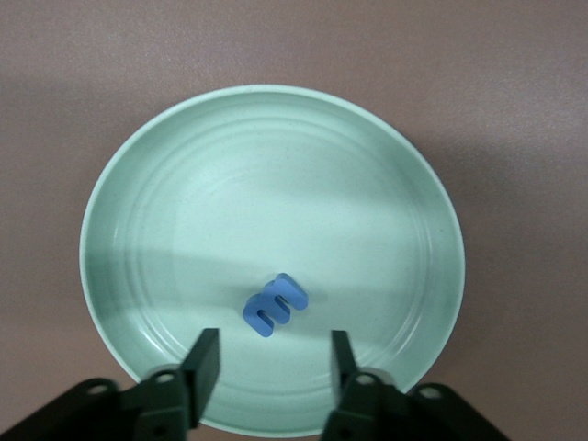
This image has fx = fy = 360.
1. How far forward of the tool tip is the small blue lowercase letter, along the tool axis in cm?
4.2
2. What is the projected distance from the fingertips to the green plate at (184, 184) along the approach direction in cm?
3.5
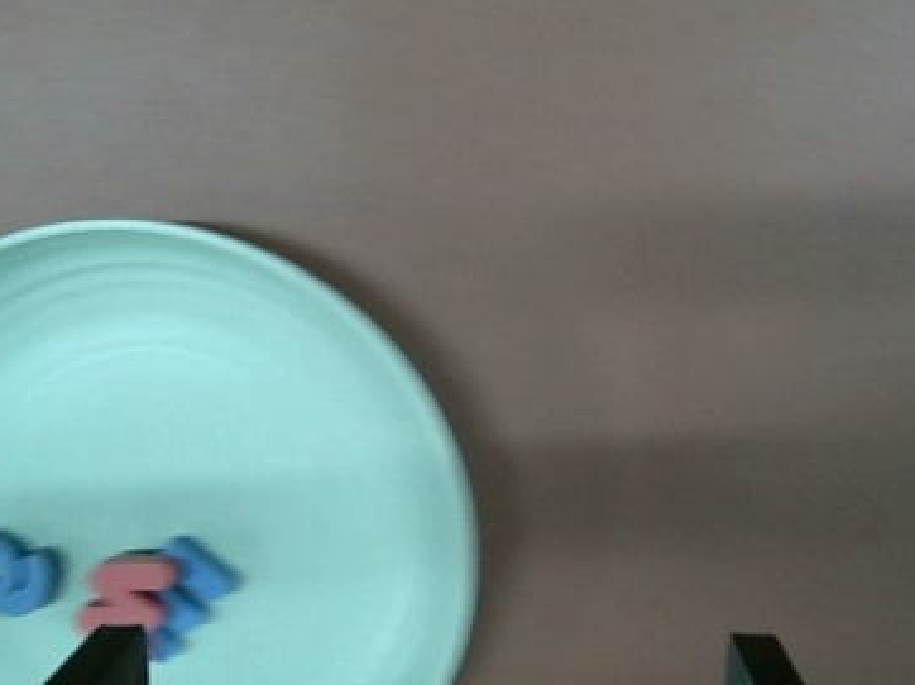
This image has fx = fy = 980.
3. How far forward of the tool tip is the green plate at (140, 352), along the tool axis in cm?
13.9
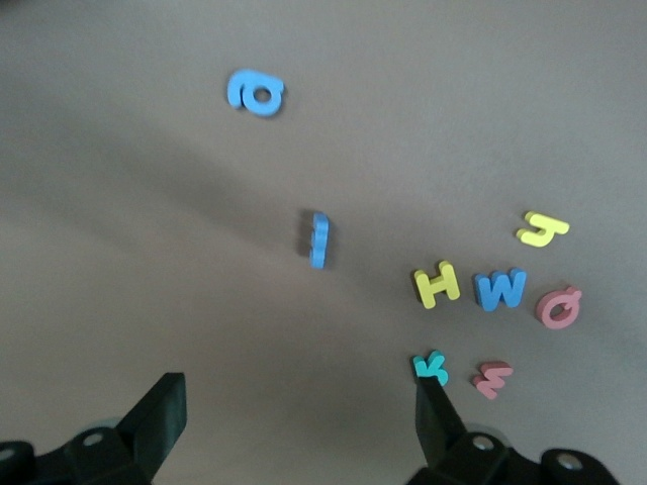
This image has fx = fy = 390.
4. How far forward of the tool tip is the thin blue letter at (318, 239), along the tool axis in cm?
10.7
